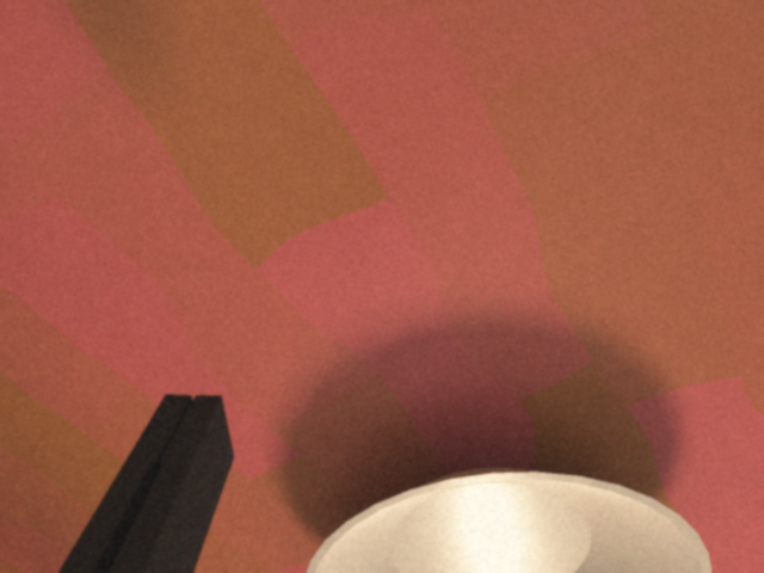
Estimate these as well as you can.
How much lateral travel brings the tool tip in line with the plate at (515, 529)? Round it. Right by 9 cm
Q: how far are the fingertips from the surface at (10, 344)? Round it. Roughly 9 cm
how far ahead of the gripper tips is the plate along its axis
Round it. Roughly 4 cm
How far forward, along the gripper's axis, is the surface at (259, 334) from the tips of the jaws? Round it. Roughly 5 cm
Whether the surface at (597, 441) is to the gripper's right. Yes
